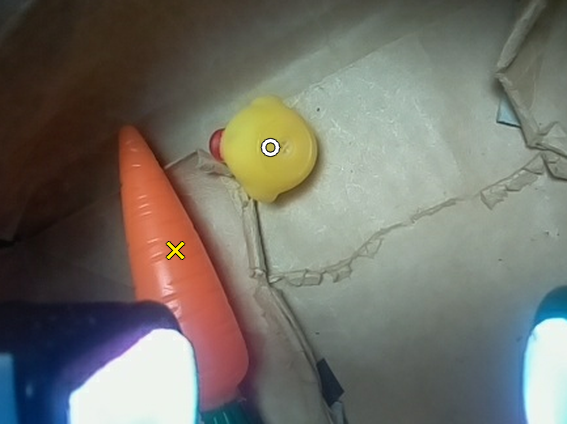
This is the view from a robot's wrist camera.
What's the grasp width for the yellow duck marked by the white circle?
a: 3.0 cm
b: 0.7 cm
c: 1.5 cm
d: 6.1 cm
a
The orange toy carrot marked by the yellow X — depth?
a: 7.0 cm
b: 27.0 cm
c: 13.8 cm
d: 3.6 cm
c
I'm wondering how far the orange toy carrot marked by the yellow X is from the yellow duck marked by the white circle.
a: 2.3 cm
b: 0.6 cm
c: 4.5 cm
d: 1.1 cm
c
